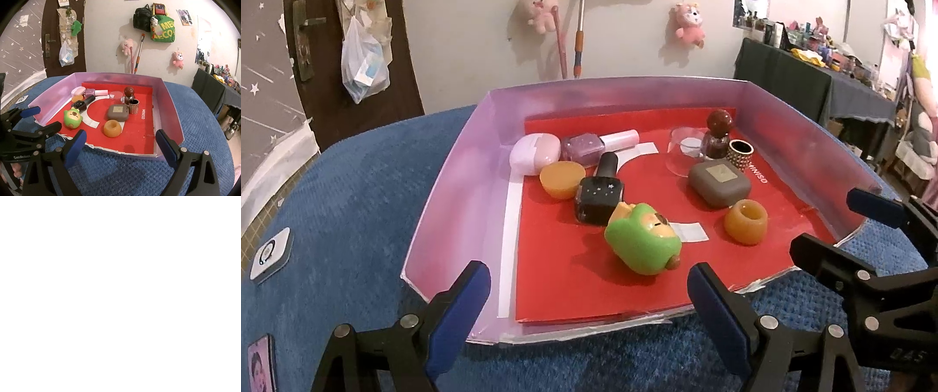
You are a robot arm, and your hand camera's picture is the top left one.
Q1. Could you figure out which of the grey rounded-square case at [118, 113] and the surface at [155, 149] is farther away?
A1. The grey rounded-square case at [118, 113] is more distant.

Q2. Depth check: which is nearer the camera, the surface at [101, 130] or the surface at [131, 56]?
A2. The closer one is the surface at [101, 130].

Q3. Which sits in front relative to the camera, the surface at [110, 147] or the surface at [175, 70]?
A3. The surface at [110, 147] is in front.

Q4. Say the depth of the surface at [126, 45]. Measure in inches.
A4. About 40.1 in.

